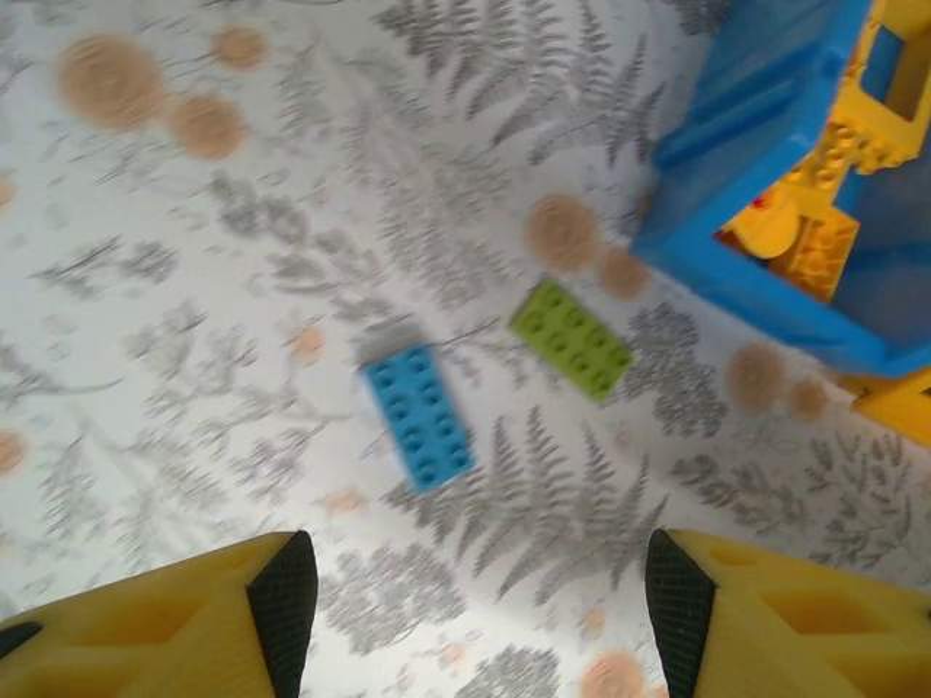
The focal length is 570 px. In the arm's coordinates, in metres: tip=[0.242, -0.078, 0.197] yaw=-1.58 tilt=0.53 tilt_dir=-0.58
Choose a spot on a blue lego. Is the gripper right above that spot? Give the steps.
Blue lego: pixel (428, 432)
Where the gripper would land: (361, 419)
Error right in the picture ≈ 0.028 m
Error up in the picture ≈ -0.005 m
Picture right, in the arm's axes = (cos(yaw), sin(yaw)) = (cos(-1.58), sin(-1.58)) = (-0.009, -1.000)
Picture up, in the arm's axes = (-sin(yaw), cos(yaw)) = (1.000, -0.009)
Move = error right × picture right + error up × picture up = 0.028 × (-0.009, -1.000) + (-0.005) × (1.000, -0.009) = (-0.005, -0.028) m
Target = tip + move = (0.242, -0.078) + (-0.005, -0.028) = (0.237, -0.106) m
Distance to move = √((-0.005)² + (-0.028)²) = 0.028 m
Lined up (within 0.02 m)? 0.028 ≥ 0.02, so no
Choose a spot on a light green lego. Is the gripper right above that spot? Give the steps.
Light green lego: pixel (554, 326)
Where the gripper would land: (361, 419)
Error right in the picture ≈ 0.097 m
Error up in the picture ≈ 0.044 m
Picture right, in the arm's axes = (cos(yaw), sin(yaw)) = (cos(-1.58), sin(-1.58)) = (-0.009, -1.000)
Picture up, in the arm's axes = (-sin(yaw), cos(yaw)) = (1.000, -0.009)
Move = error right × picture right + error up × picture up = 0.097 × (-0.009, -1.000) + 0.044 × (1.000, -0.009) = (0.043, -0.097) m
Target = tip + move = (0.242, -0.078) + (0.043, -0.097) = (0.285, -0.175) m
Distance to move = √(0.043² + (-0.097)²) = 0.106 m
Lined up (within 0.02 m)? 0.106 ≥ 0.02, so no
